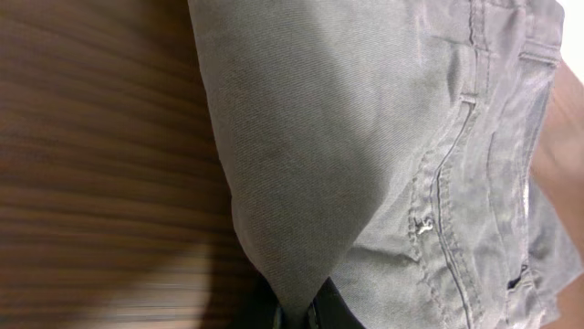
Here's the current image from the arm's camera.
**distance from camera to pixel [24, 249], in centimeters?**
8 cm.

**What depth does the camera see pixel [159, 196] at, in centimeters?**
10 cm.

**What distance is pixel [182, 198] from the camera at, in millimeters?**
104 mm.

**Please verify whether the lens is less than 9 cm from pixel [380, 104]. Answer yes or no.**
No.

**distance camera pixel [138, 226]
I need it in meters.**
0.10 m.

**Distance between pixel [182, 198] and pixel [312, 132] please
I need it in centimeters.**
5 cm.

